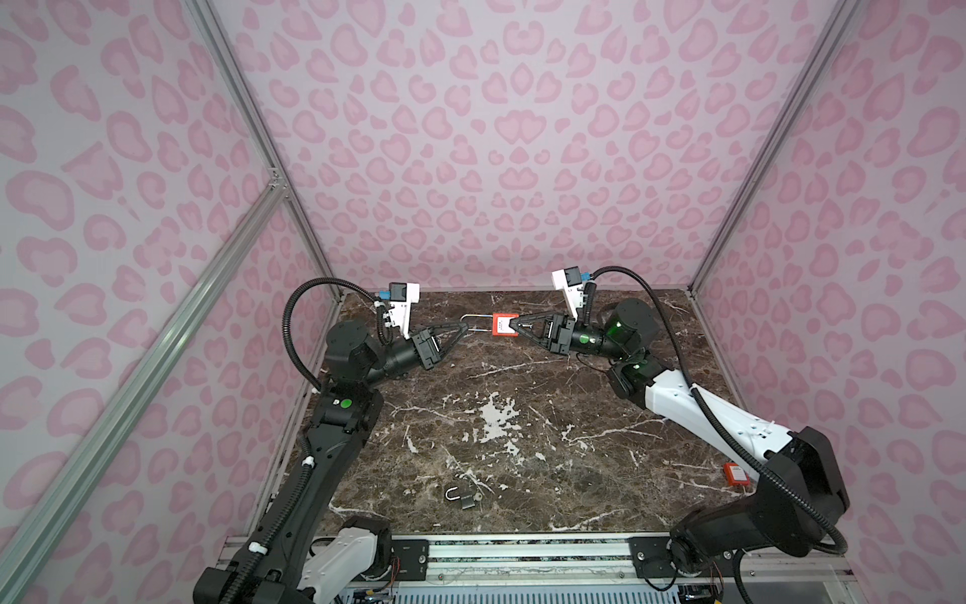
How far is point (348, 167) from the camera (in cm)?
94.8
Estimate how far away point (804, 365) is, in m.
0.844
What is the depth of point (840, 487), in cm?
44.7
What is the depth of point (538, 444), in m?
0.901
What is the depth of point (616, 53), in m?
0.784
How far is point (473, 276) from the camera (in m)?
1.234
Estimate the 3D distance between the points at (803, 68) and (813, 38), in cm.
5.2
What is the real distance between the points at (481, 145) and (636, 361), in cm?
63.9
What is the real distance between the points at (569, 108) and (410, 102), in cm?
36.0
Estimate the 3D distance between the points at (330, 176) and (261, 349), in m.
0.464
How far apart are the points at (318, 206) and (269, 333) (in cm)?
36.7
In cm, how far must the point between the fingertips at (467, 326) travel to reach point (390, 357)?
14.1
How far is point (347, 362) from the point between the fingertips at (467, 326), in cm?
21.7
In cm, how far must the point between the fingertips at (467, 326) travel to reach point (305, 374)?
26.0
